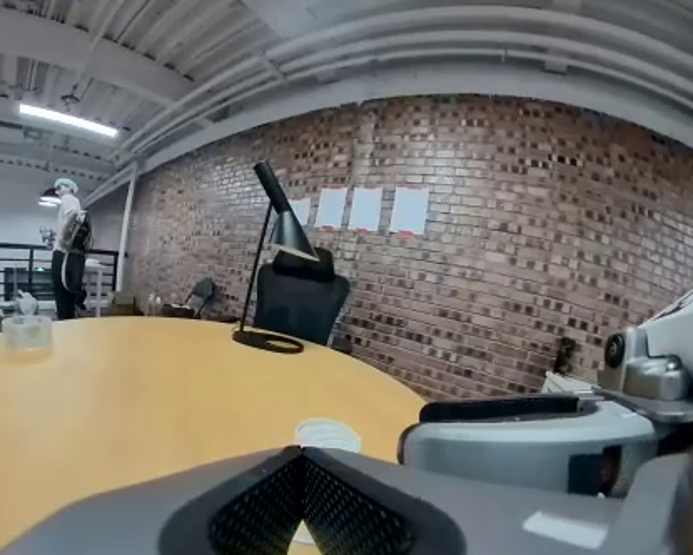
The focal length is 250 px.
Need depth of point (389,330) from the camera. Give it in meters. Roughly is fine. Answer in JSON. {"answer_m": 1.6}
Estimate the camera's range to point (443,295). Give it in meters. Roughly is fine. Answer in JSON. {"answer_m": 1.5}
So how far away from us is point (226,139) in this picture in meters? Roughly is fine. Answer in JSON. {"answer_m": 2.6}
How far off is point (351,442) from point (162,353) in meters? Roughly is fine. Answer in JSON. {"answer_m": 0.5}
Depth reading at point (162,353) in meters? Roughly is fine. Answer in JSON. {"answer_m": 0.4}
Please compute the straight-line distance between point (226,139) and point (338,505). Give it in meters. Roughly is fine. Answer in JSON. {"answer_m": 3.4}
Distance, point (162,283) to point (443,295) in meters? Roughly is fine. Answer in JSON. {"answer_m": 3.4}
